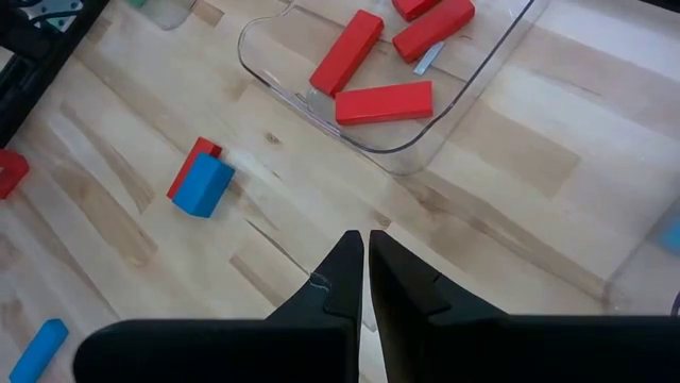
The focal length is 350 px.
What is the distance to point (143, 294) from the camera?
14.75 inches

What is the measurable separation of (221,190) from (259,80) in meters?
0.13

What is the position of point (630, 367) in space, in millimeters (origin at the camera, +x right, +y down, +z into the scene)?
(31, 19, 36)

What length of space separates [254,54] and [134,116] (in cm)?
17.8

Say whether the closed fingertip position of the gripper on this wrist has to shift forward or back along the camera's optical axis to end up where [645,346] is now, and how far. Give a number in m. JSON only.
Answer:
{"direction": "back", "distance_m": 0.074}

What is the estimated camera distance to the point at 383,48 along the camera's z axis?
1.143ft

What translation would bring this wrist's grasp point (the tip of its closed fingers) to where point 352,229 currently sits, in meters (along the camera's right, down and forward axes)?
(0.002, 0.019, 0.212)

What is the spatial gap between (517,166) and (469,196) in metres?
0.05

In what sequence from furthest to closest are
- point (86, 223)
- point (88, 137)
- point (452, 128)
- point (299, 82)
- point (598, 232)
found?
point (88, 137) > point (86, 223) > point (299, 82) > point (452, 128) > point (598, 232)

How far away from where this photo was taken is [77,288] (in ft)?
1.33

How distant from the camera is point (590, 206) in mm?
267

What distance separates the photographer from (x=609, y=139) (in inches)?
10.74

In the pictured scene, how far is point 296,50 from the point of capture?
1.250ft

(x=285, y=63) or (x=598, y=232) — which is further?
(x=285, y=63)

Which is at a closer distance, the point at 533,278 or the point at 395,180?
the point at 533,278

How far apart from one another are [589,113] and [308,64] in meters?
0.27

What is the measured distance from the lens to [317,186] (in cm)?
34.0

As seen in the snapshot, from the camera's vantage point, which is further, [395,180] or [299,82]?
[299,82]

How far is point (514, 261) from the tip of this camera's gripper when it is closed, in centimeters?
21.5

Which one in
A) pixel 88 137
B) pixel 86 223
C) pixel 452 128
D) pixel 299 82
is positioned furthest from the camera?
pixel 88 137

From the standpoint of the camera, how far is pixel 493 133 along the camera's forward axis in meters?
0.30

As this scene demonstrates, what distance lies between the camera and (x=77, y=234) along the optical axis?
422 millimetres

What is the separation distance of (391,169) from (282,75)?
6.51 inches

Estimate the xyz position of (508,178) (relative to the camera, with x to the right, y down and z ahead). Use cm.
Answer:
(14.3, -0.9, 29.0)

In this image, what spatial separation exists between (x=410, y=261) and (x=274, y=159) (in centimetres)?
29.4

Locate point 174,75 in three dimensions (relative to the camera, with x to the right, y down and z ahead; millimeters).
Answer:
(-204, -142, 428)

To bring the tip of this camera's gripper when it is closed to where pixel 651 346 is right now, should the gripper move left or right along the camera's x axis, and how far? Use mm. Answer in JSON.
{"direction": "right", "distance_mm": 22}
